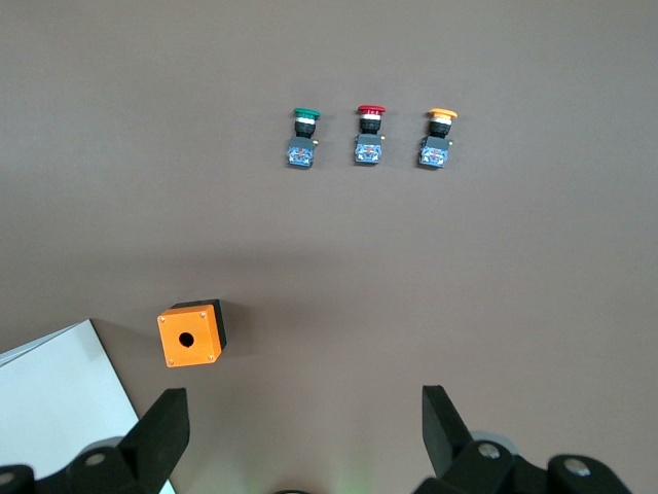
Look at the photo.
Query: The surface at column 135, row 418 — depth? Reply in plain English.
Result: 25.4 inches.
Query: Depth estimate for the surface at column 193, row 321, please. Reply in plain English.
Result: I'd estimate 22.0 inches.
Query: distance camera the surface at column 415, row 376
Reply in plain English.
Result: Close to 25.0 inches.
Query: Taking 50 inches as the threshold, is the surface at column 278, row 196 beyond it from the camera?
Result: No.
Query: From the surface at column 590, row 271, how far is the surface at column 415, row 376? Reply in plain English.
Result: About 12.3 inches.
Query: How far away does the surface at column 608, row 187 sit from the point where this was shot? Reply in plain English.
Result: Looks like 22.9 inches.
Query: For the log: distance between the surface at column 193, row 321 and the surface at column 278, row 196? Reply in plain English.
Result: Around 8.5 inches, point to point.
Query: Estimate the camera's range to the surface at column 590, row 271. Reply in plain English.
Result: Estimated at 23.7 inches.
